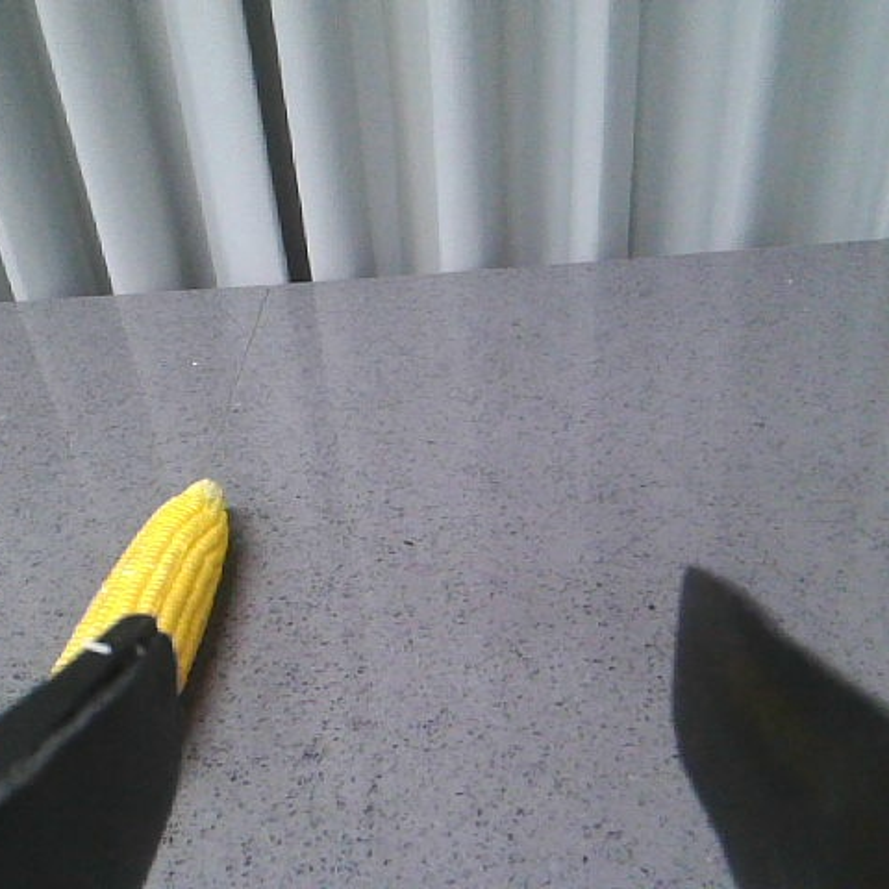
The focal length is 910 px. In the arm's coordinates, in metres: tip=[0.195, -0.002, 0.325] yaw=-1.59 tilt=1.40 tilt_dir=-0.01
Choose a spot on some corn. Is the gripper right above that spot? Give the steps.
Corn: at (165, 578)
Where the gripper would land: below the picture
Offset right in the picture ~ -0.131 m
Offset up in the picture ~ 0.227 m
Picture right, in the arm's axes = (cos(yaw), sin(yaw)) = (cos(-1.59), sin(-1.59)) = (-0.019, -1.000)
Picture up, in the arm's axes = (-sin(yaw), cos(yaw)) = (1.000, -0.019)
Move = offset right * picture right + offset up * picture up = -0.131 * (-0.019, -1.000) + 0.227 * (1.000, -0.019) = (0.229, 0.127) m
Goal = tip + move = (0.195, -0.002) + (0.229, 0.127) = (0.424, 0.125) m
Distance to move = sqrt(0.229**2 + 0.127**2) = 0.262 m
Lined up (within 0.02 m)? 0.262 >= 0.02, so no
